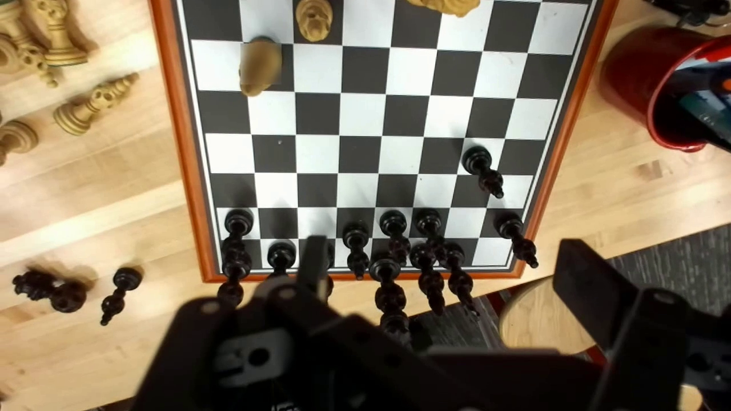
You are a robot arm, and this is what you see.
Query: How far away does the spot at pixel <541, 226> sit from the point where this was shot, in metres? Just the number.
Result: 0.482
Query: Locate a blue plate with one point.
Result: no blue plate in view
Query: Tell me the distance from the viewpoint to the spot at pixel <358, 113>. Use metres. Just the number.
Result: 0.372
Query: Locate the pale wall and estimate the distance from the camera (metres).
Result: not in this picture
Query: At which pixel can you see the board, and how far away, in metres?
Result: <317, 154>, 0.391 meters
